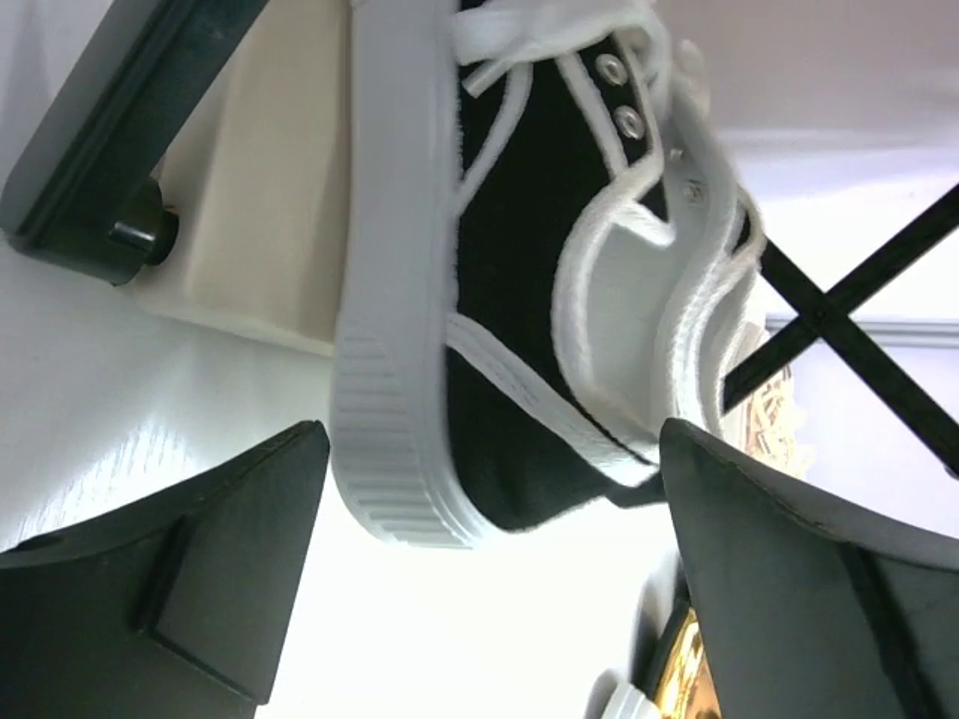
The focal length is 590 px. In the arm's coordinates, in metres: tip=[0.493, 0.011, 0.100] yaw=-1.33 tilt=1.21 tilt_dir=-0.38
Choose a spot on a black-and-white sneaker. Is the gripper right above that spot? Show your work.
Black-and-white sneaker: at (558, 232)
Going straight down, the gripper lands at: (490, 435)
Offset right in the picture ≈ -0.006 m (as if seen from straight overhead; perspective puts the point's pixel right of the landing spot)
Offset up in the picture ≈ 0.048 m
Picture right, in the arm's axes = (cos(yaw), sin(yaw)) = (cos(-1.33), sin(-1.33)) = (0.238, -0.971)
Picture up, in the arm's axes = (-sin(yaw), cos(yaw)) = (0.971, 0.238)
Move = offset right * picture right + offset up * picture up = -0.006 * (0.238, -0.971) + 0.048 * (0.971, 0.238) = (0.045, 0.017) m
Goal = tip + move = (0.493, 0.011) + (0.045, 0.017) = (0.538, 0.028) m
Distance to move = sqrt(0.045^2 + 0.017^2) = 0.048 m
Lined up (within 0.02 m)? 0.048 >= 0.02, so no
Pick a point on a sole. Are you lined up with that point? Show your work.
Sole: at (394, 475)
Going straight down, the gripper lands at: (490, 435)
Offset right in the picture ≈ -0.020 m
Offset up in the picture ≈ -0.009 m
Picture right, in the arm's axes = (cos(yaw), sin(yaw)) = (cos(-1.33), sin(-1.33)) = (0.238, -0.971)
Picture up, in the arm's axes = (-sin(yaw), cos(yaw)) = (0.971, 0.238)
Move = offset right * picture right + offset up * picture up = -0.020 * (0.238, -0.971) + (-0.009) * (0.971, 0.238) = (-0.013, 0.017) m
Goal = tip + move = (0.493, 0.011) + (-0.013, 0.017) = (0.480, 0.028) m
Distance to move = sqrt((-0.013)^2 + 0.017^2) = 0.021 m
Lined up (within 0.02 m)? 0.021 >= 0.02, so no
